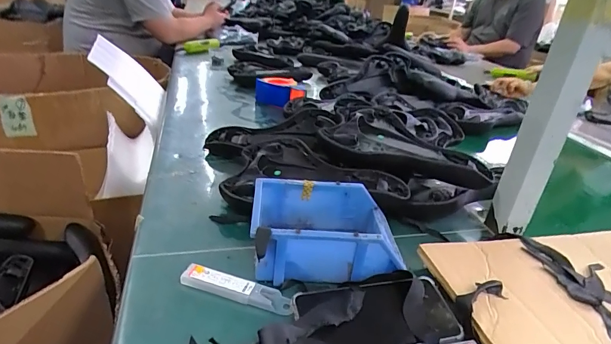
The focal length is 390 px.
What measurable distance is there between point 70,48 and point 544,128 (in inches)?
71.66

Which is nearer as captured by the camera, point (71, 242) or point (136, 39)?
point (71, 242)

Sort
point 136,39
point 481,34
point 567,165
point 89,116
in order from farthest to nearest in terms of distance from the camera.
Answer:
point 481,34 > point 136,39 > point 567,165 > point 89,116

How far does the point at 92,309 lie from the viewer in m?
0.56

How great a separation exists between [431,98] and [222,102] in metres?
0.57

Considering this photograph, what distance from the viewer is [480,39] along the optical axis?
2.15 m

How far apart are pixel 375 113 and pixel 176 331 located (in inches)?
18.45

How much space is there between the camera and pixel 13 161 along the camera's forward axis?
2.615 feet

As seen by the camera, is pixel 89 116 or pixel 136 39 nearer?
pixel 89 116

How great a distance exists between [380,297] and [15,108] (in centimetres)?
107.3

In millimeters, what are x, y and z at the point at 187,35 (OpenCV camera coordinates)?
(-547, -630, 1796)

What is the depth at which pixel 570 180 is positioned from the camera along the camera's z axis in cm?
143.5

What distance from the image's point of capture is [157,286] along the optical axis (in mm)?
436

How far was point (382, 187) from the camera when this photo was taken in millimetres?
554

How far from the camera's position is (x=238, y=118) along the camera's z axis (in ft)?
3.10

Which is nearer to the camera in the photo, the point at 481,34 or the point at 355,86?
the point at 355,86

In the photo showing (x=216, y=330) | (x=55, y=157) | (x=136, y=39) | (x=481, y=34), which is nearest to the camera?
(x=216, y=330)

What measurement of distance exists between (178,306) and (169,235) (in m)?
0.13

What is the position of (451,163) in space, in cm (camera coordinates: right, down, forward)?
(22.0, -1.3, 58.4)

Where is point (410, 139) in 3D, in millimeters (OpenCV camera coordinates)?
(175, -54, 648)

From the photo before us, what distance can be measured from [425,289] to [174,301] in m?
0.28

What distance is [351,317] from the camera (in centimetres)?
39.6

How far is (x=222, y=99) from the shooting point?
1.08 m
